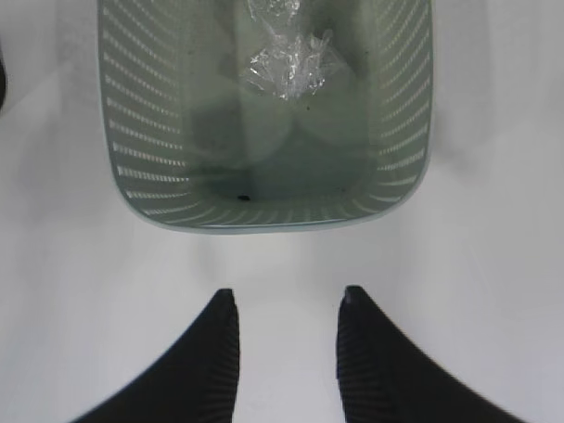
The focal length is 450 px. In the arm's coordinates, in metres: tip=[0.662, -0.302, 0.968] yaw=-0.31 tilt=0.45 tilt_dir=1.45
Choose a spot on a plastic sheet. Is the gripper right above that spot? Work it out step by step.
Plastic sheet: at (288, 60)
Going straight down, the gripper lands at: (304, 248)
Error right in the image ≈ -0.008 m
Error up in the image ≈ 0.111 m
Image right, in the arm's axes = (cos(yaw), sin(yaw)) = (cos(-0.31), sin(-0.31)) = (0.952, -0.305)
Image up, in the arm's axes = (-sin(yaw), cos(yaw)) = (0.305, 0.952)
Move = error right × image right + error up × image up = -0.008 × (0.952, -0.305) + 0.111 × (0.305, 0.952) = (0.026, 0.108) m
Target = tip + move = (0.662, -0.302) + (0.026, 0.108) = (0.688, -0.194) m
Length of the move = √(0.026² + 0.108²) = 0.111 m
Lined up (within 0.02 m)? 0.111 ≥ 0.02, so no
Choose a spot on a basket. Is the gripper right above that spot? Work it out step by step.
Basket: at (270, 222)
Going straight down, the gripper lands at: (304, 248)
Error right in the image ≈ -0.014 m
Error up in the image ≈ 0.019 m
Image right, in the arm's axes = (cos(yaw), sin(yaw)) = (cos(-0.31), sin(-0.31)) = (0.952, -0.305)
Image up, in the arm's axes = (-sin(yaw), cos(yaw)) = (0.305, 0.952)
Move = error right × image right + error up × image up = -0.014 × (0.952, -0.305) + 0.019 × (0.305, 0.952) = (-0.008, 0.022) m
Target = tip + move = (0.662, -0.302) + (-0.008, 0.022) = (0.654, -0.280) m
Length of the move = √((-0.008)² + 0.022²) = 0.023 m
Lined up (within 0.02 m)? 0.023 ≥ 0.02, so no
